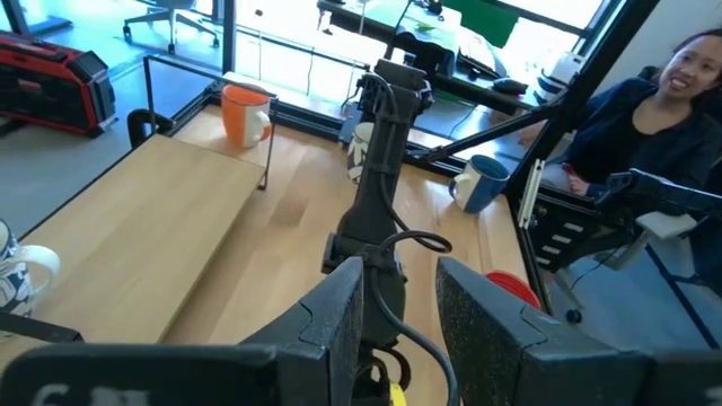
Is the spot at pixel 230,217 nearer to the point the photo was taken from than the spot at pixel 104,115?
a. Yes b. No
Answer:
a
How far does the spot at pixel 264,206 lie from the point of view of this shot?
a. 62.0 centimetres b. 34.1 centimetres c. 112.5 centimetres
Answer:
a
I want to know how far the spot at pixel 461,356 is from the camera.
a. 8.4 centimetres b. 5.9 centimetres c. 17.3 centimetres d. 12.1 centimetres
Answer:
a
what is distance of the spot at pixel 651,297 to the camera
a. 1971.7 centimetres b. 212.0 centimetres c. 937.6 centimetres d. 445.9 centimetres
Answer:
b
